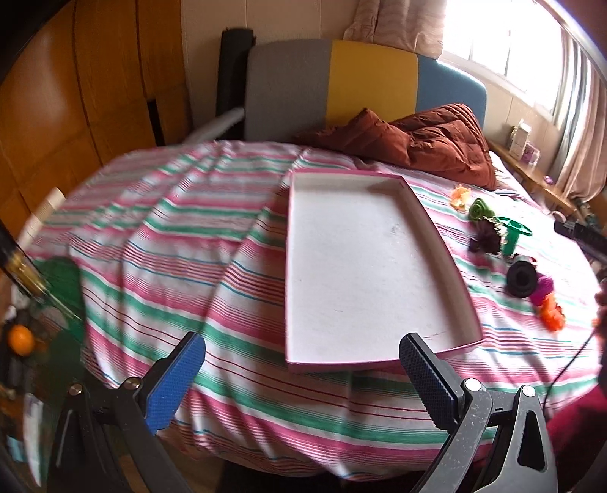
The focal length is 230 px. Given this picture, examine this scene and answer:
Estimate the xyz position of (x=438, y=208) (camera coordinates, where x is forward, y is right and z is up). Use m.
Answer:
(0.359, 0.246, 0.103)

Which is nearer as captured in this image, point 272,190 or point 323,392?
point 323,392

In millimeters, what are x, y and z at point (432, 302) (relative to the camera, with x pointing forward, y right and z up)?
(226, 144, -41)

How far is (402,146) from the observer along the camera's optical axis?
416 millimetres

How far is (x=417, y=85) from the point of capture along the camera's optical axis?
663 mm

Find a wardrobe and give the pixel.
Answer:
(76,95)

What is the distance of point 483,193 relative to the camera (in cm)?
42.8

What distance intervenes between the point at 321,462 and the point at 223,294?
18.2 centimetres

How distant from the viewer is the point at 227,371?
0.179 metres

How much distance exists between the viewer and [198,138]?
2.090 feet

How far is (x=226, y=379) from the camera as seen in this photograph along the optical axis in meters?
0.175

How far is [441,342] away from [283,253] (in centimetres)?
20.2

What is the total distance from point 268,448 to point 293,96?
3.579 ft

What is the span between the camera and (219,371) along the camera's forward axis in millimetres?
179

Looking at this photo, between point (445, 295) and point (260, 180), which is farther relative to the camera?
point (260, 180)

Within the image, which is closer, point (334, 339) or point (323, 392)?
point (323, 392)

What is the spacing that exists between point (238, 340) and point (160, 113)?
126.8 centimetres

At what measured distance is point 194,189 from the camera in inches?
14.80
